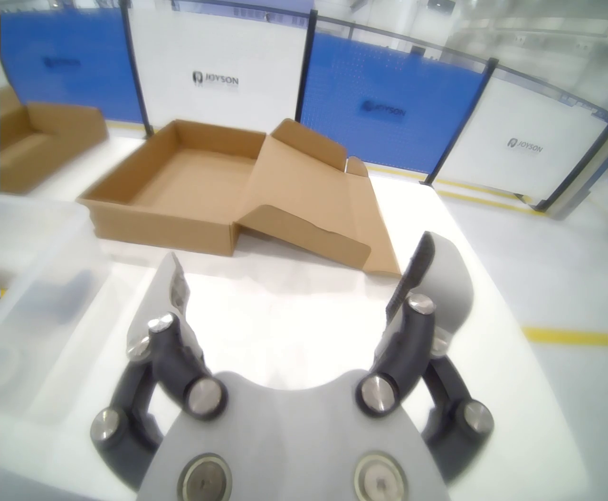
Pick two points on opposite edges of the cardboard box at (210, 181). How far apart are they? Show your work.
Physical span ≈ 48.9 cm
Edges: (115, 170), (376, 201)
Span in the image = √((376 - 115)² + (201 - 170)²) = 263 px
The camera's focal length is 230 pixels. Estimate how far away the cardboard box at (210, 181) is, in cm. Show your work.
Distance from the camera = focal length × physical span / span in the image = 230 × 48.9 / 263 = 42.8 cm
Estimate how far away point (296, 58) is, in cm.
182.6
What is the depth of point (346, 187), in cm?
51.3
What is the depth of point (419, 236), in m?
0.444
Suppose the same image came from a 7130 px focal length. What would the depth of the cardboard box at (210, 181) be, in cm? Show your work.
Distance from the camera = focal length × physical span / span in the image = 7130 × 48.9 / 263 = 1325.7 cm
